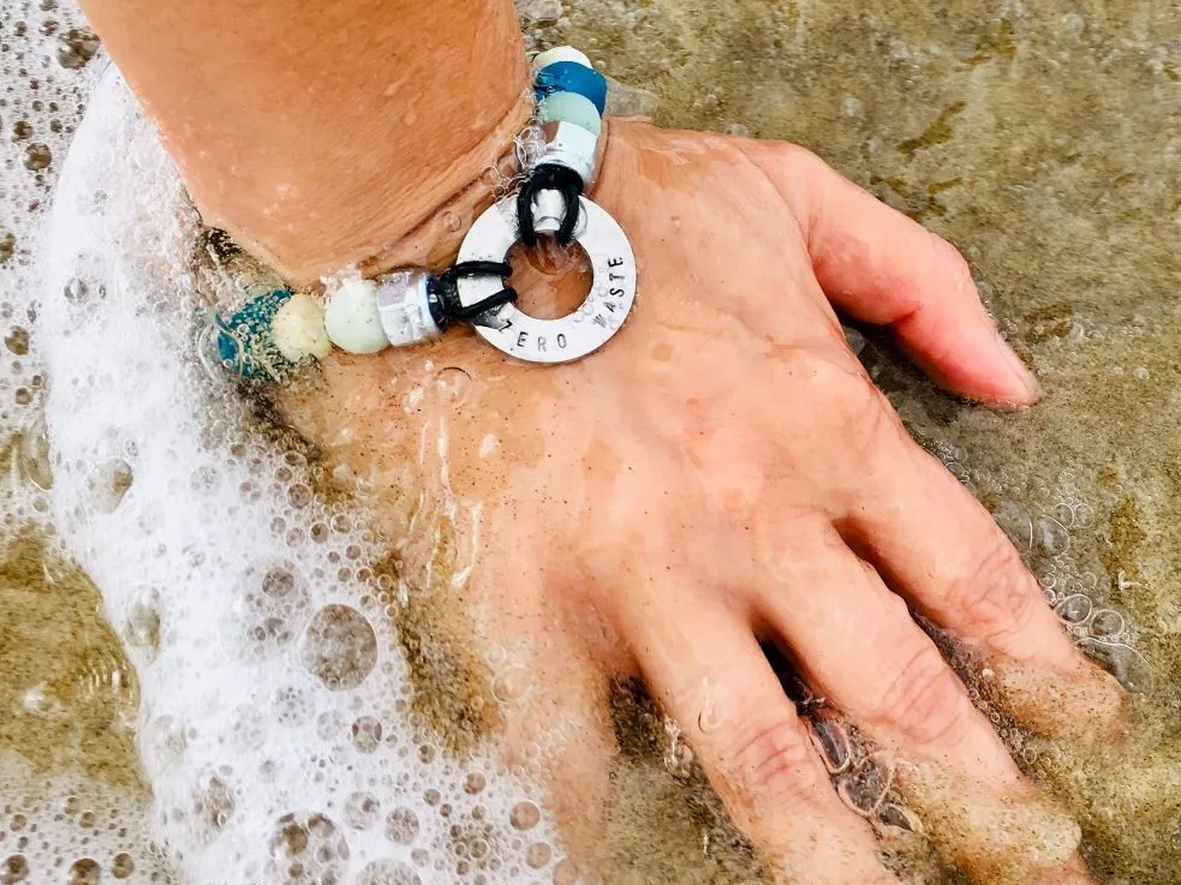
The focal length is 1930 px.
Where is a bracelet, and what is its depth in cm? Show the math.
Pixel: (475, 269)
Opposite edges: (246, 378), (592, 183)
Span in the image = sqrt((592 - 246)**2 + (378 - 183)**2) = 397 px
True span ~ 5.7 cm
Distance from the camera = focal length * true span / span in the image = 1930 * 5.7 / 397 = 27.7 cm
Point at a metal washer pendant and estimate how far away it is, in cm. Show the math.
Pixel: (572, 323)
Opposite edges: (461, 279), (634, 298)
Span in the image = sqrt((634 - 461)**2 + (298 - 279)**2) = 174 px
True span ~ 2.5 cm
Distance from the camera = focal length * true span / span in the image = 1930 * 2.5 / 174 = 27.7 cm
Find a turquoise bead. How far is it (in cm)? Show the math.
Pixel: (252, 338)
Opposite edges: (250, 377), (257, 293)
Span in the image = sqrt((257 - 250)**2 + (377 - 293)**2) = 84 px
True span ~ 1.2 cm
Distance from the camera = focal length * true span / span in the image = 1930 * 1.2 / 84 = 27.6 cm
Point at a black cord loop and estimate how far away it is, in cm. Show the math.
Pixel: (455, 304)
Opposite edges: (431, 308), (510, 276)
Span in the image = sqrt((510 - 431)**2 + (308 - 276)**2) = 85 px
True span ~ 1.2 cm
Distance from the camera = focal length * true span / span in the image = 1930 * 1.2 / 85 = 27.2 cm
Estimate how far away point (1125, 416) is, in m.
0.303
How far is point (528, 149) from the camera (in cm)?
28.0
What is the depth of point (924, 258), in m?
0.296
